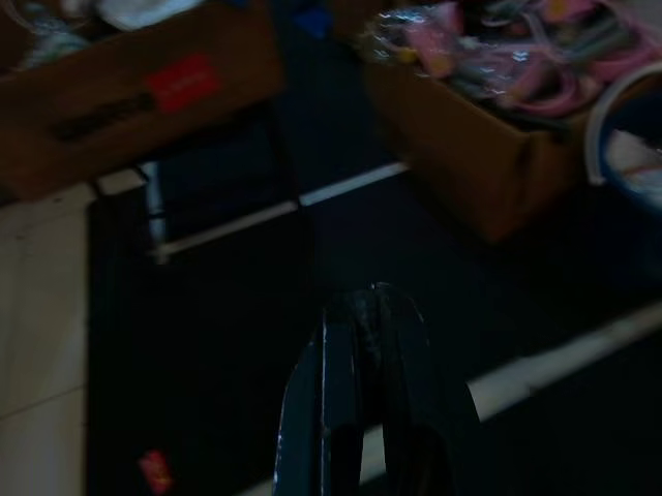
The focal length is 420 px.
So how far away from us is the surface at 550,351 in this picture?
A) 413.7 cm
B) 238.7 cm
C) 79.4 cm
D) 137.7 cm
C
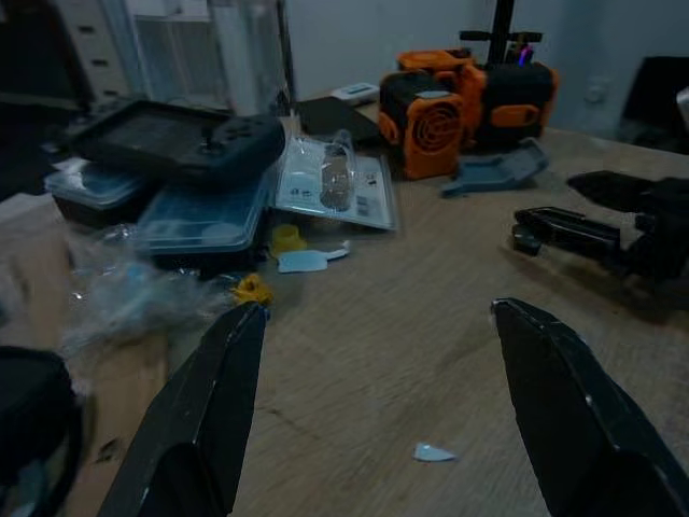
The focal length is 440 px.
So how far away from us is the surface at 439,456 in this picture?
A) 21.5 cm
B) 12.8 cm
A
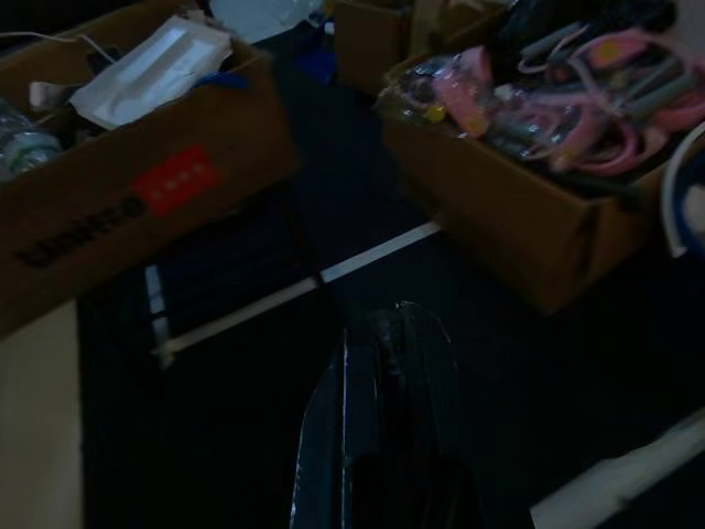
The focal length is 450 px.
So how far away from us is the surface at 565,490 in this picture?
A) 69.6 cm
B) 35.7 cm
A
